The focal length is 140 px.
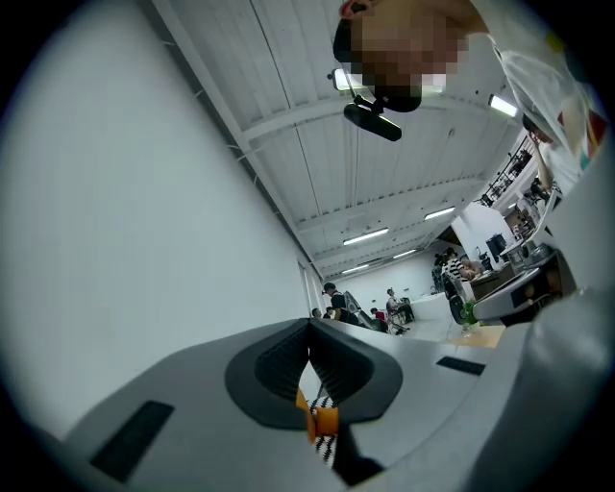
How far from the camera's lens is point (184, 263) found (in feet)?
1.705

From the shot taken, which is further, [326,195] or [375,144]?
[326,195]

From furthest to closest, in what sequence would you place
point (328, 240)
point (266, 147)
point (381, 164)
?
1. point (328, 240)
2. point (381, 164)
3. point (266, 147)

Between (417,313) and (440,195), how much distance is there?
3.610 metres

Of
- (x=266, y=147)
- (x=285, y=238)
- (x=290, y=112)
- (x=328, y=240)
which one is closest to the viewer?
(x=290, y=112)

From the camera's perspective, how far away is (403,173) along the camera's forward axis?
7.192 ft

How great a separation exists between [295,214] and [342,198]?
0.911 m

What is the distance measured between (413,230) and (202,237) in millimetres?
5197

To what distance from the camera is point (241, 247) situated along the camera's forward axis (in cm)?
106.2

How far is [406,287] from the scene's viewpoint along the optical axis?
470.4cm

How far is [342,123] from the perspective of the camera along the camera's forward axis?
1.347 m

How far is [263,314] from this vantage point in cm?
105.8

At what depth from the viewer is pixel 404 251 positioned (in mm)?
4837

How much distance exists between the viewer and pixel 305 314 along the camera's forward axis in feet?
7.328

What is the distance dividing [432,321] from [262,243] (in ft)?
15.795

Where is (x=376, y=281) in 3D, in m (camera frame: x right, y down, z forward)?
(2.543, 1.290, 5.092)

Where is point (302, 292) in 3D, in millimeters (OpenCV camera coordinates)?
(-108, 803, 2470)

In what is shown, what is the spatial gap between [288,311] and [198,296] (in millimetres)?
1213

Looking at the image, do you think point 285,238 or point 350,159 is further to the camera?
point 285,238

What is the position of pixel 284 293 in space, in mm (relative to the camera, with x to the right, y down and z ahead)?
(-280, 560, 1678)

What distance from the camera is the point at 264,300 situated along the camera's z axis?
1164 millimetres

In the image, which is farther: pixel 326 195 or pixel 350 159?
pixel 326 195

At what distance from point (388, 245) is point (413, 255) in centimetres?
134.3
